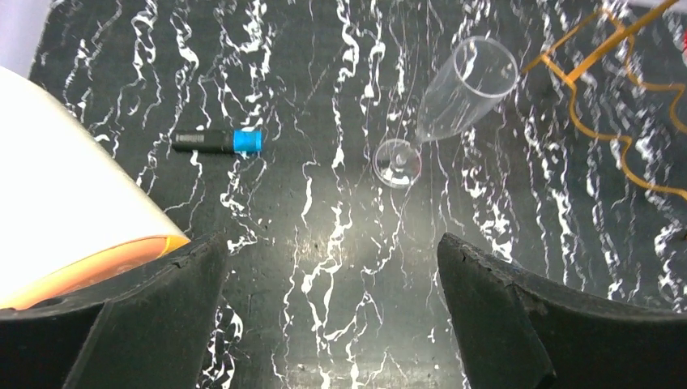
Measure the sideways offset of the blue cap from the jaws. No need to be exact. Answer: Taken left-right from the claw, the blue cap is located 11 centimetres left.
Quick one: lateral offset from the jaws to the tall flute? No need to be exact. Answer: The lateral move that lines the hand up with the tall flute is 10 centimetres right.
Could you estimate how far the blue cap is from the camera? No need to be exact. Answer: The blue cap has a depth from the camera of 42 centimetres.
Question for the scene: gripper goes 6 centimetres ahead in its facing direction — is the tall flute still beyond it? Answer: yes
